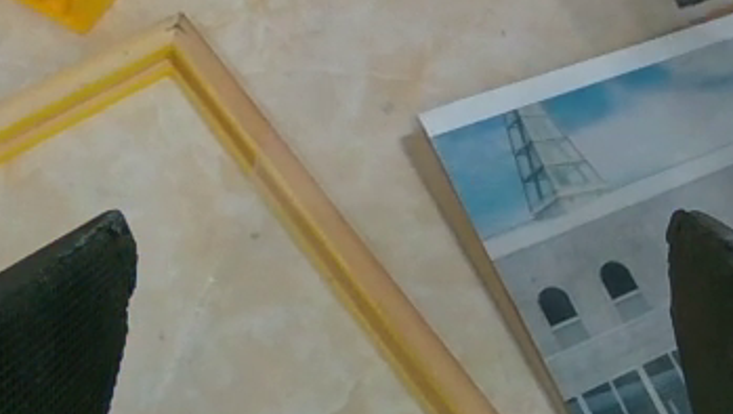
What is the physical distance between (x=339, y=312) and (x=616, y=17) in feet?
0.81

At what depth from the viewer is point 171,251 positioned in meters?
0.43

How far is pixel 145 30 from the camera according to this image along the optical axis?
458mm

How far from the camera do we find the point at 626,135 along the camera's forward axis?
492 mm

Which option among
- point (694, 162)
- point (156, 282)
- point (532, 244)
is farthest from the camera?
point (694, 162)

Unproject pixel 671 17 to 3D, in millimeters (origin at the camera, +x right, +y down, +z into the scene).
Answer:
(185, -114, 535)

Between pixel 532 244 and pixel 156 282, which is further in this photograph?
pixel 532 244

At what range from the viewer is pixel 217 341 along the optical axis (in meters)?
0.42

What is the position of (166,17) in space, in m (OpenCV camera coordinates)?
(-0.102, -0.097, 0.463)

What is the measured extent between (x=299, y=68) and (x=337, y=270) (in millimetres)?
117

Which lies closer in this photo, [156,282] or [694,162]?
[156,282]

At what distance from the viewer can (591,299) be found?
1.477 feet

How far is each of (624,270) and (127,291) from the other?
1.162 ft

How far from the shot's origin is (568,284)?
1.479ft

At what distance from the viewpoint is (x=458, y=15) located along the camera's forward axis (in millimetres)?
513

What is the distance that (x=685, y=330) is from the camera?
137mm

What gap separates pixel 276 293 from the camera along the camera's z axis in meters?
0.43

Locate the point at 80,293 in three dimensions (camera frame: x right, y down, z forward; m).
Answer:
(-0.038, 0.011, 0.125)

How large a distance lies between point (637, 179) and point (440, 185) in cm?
10.9

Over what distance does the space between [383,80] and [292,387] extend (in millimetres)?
170

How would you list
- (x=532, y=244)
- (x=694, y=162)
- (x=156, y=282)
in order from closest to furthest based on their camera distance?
(x=156, y=282) → (x=532, y=244) → (x=694, y=162)

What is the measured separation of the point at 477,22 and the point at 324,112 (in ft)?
0.36
